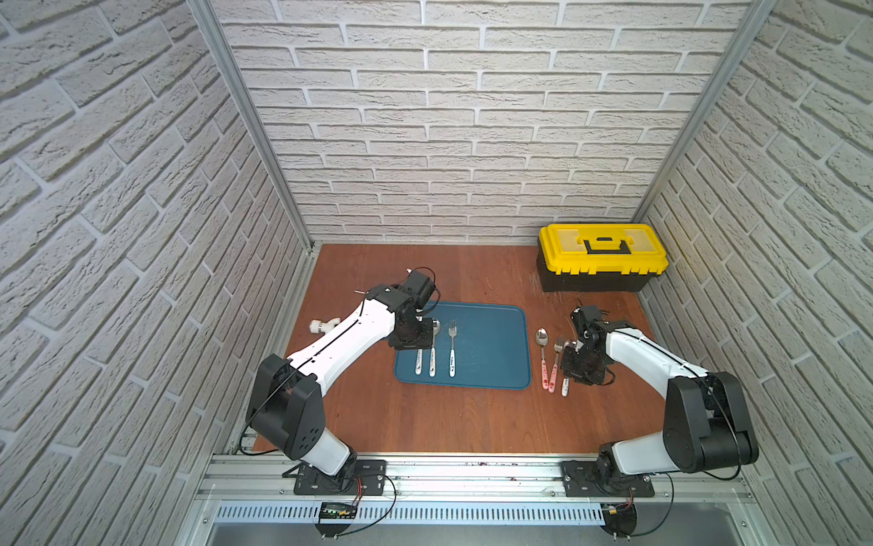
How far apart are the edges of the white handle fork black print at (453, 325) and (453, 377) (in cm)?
16.0
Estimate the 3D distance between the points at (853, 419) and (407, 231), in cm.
114.3
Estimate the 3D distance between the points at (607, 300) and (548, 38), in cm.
75.9
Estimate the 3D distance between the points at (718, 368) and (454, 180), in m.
0.882
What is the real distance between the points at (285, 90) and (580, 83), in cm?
75.5
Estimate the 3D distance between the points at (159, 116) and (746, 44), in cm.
123.6
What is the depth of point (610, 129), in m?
0.928
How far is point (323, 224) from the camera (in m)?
1.201
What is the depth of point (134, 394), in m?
0.576
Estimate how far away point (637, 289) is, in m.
1.109
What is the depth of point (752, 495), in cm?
74.1
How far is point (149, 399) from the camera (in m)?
0.608
